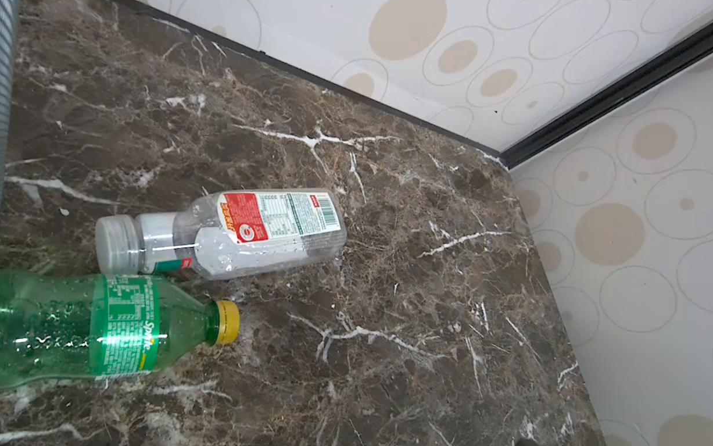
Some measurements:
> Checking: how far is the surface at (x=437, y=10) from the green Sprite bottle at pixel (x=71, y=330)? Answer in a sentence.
The straight-line distance between the surface at (x=437, y=10) and the green Sprite bottle at pixel (x=71, y=330) is 21.0 in.
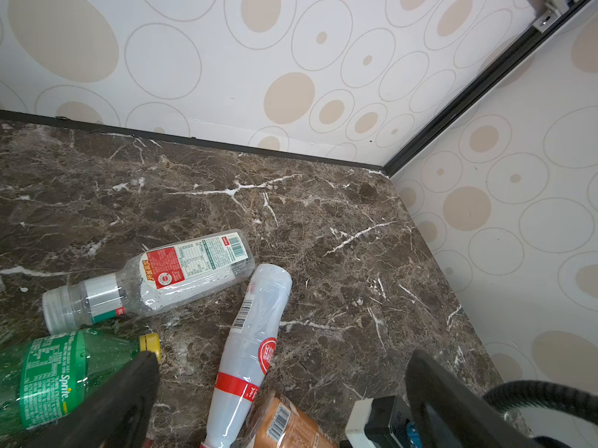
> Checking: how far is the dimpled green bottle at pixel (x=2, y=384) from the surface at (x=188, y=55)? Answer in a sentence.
The straight-line distance between the dimpled green bottle at pixel (x=2, y=384) and the surface at (x=188, y=55) is 15.7 in.
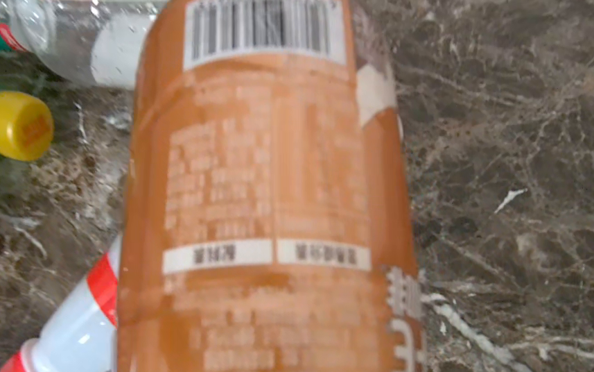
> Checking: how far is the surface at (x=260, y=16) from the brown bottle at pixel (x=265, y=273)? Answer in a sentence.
The straight-line distance between the surface at (x=260, y=16) and the brown bottle at pixel (x=265, y=273) is 1.7 in.
